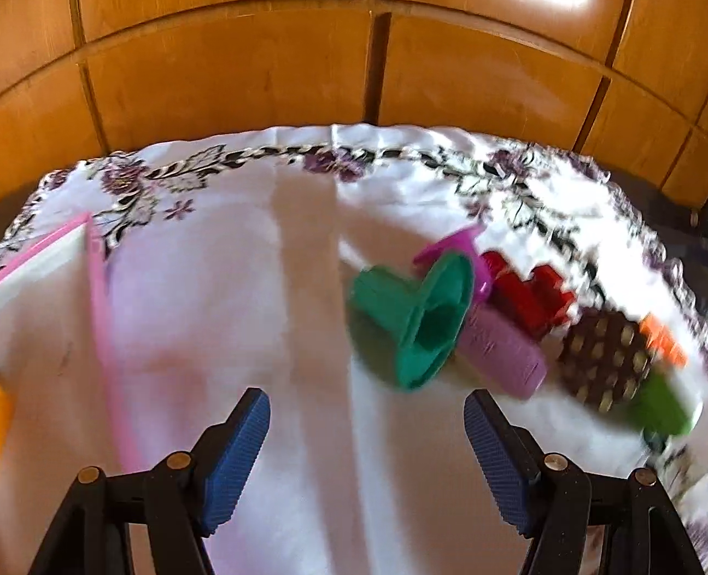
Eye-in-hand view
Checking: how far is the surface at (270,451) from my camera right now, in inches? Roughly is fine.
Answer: 6 in.
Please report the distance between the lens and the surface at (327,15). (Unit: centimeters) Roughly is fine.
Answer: 30 cm.
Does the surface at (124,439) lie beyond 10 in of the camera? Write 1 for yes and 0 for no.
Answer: 0
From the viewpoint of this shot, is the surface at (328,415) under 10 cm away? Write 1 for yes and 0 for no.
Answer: 0
